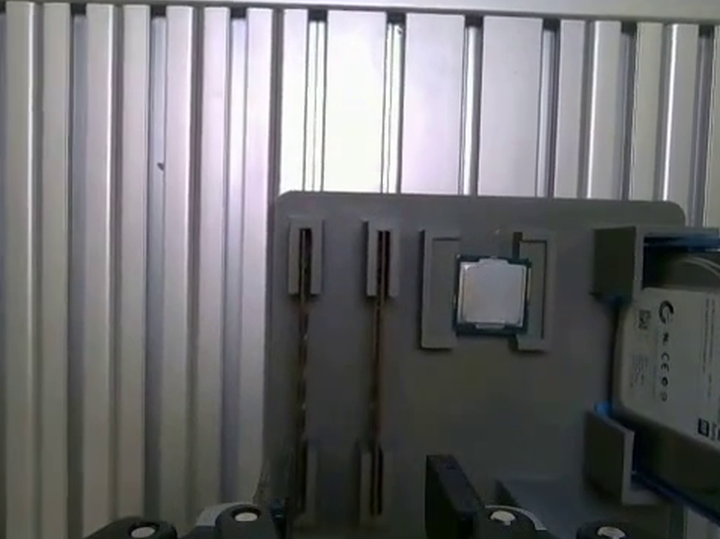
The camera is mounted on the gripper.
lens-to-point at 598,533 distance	10.9 cm
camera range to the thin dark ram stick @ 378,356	29.3 cm
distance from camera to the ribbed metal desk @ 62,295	29.0 cm
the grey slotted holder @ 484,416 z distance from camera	30.1 cm
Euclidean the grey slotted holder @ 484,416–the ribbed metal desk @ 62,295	22.1 cm
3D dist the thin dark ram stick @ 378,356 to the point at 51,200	18.1 cm
